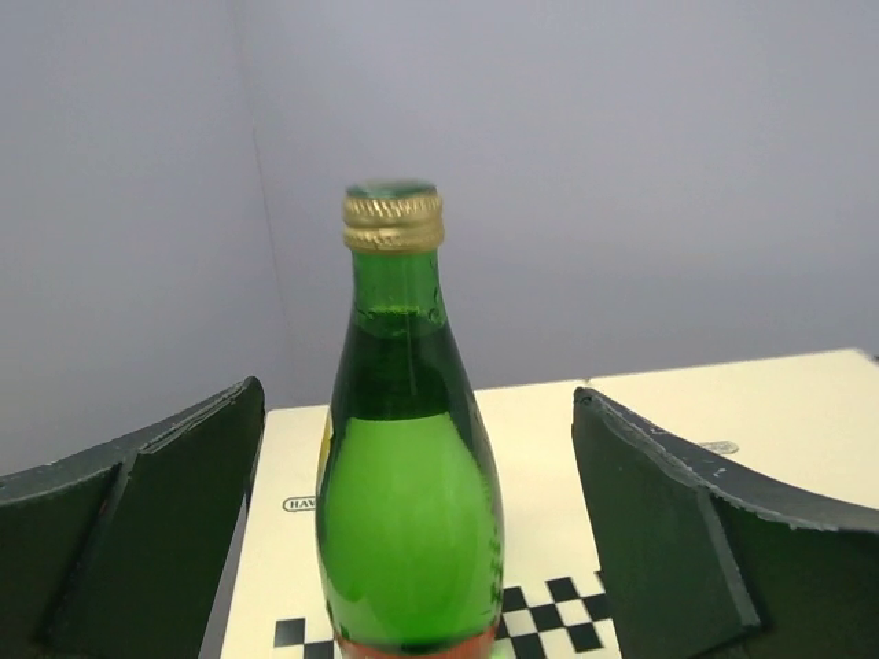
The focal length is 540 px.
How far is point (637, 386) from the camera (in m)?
0.40
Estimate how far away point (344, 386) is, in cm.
16.8
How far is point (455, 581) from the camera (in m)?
0.18
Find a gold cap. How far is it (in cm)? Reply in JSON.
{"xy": [392, 216], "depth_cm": 13.9}
